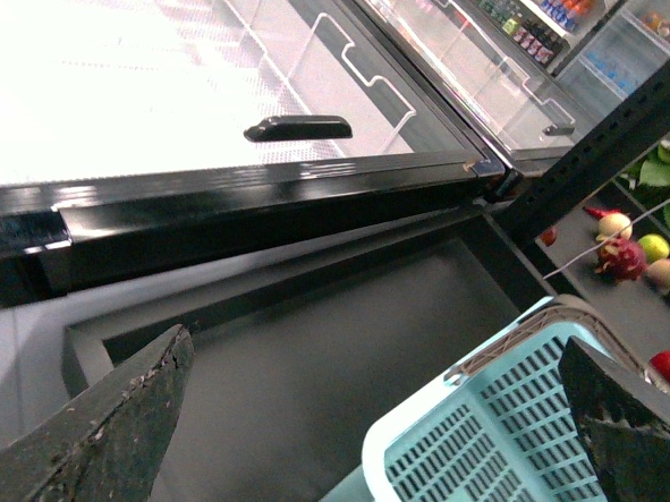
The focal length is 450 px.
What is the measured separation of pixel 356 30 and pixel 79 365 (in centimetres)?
88.0

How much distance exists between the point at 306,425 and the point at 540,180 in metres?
0.610

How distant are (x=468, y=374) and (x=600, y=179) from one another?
22.74 inches

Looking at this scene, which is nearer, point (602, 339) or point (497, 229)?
point (602, 339)

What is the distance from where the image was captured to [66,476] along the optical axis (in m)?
0.061

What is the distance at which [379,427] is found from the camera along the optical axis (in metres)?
0.329

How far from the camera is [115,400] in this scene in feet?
0.240

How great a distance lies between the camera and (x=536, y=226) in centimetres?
87.6

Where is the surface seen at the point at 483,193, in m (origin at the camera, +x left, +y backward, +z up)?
(-0.284, -0.870, 0.110)

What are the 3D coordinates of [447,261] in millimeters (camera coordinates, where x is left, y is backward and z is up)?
(-209, -845, -19)

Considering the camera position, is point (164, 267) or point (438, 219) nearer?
point (164, 267)

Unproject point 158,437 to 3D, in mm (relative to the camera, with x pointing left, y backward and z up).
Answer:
(34, -86, -36)

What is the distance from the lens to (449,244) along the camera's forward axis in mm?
883

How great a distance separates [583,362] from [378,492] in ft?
0.783

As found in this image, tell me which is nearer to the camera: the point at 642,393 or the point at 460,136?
the point at 642,393

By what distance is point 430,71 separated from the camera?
0.956 m

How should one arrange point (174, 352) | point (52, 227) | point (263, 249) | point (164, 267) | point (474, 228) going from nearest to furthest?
1. point (174, 352)
2. point (52, 227)
3. point (164, 267)
4. point (263, 249)
5. point (474, 228)

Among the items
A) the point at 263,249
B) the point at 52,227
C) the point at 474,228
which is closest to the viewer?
the point at 52,227

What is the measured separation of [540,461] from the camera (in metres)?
0.602

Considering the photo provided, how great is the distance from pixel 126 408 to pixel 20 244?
1.058 feet

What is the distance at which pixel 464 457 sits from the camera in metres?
0.584

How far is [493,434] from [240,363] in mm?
371

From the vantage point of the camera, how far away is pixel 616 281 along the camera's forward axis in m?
1.136
